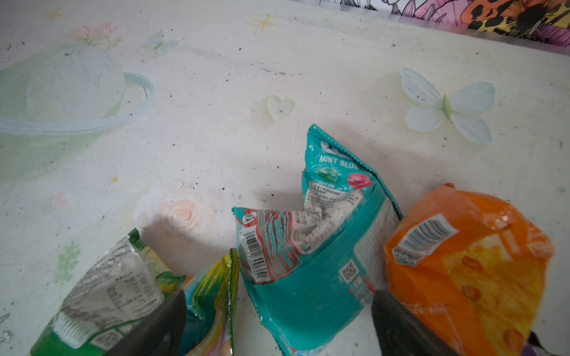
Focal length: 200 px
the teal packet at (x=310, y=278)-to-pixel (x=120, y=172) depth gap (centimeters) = 9.3
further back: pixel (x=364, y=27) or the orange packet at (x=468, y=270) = pixel (x=364, y=27)
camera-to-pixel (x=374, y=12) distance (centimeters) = 29.6
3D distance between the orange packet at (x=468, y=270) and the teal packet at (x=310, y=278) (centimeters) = 9.6
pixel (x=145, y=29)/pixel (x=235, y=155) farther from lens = pixel (x=145, y=29)
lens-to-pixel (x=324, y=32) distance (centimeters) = 26.8
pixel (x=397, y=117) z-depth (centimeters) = 22.3
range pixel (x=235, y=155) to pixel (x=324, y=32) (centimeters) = 20.3
